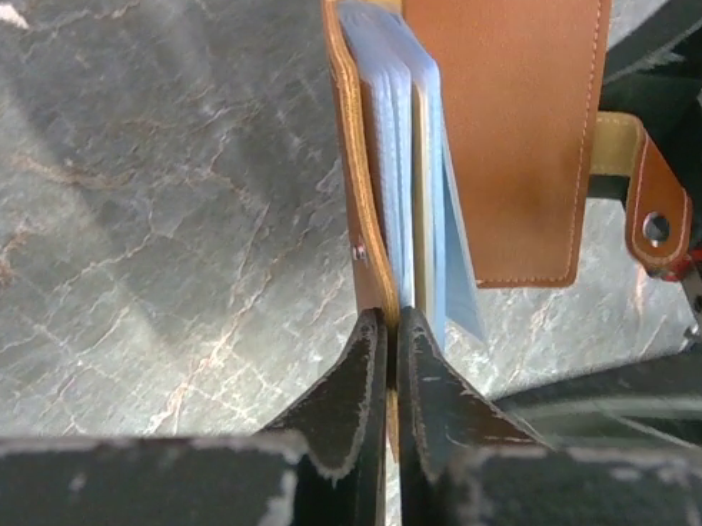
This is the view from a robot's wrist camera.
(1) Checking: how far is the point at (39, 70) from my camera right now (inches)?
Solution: 6.5 in
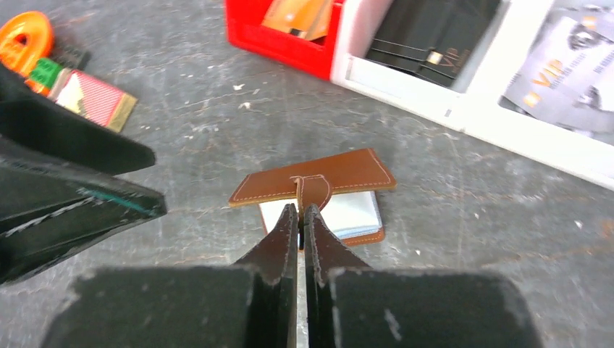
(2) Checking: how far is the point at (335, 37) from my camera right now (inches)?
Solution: 10.2 in
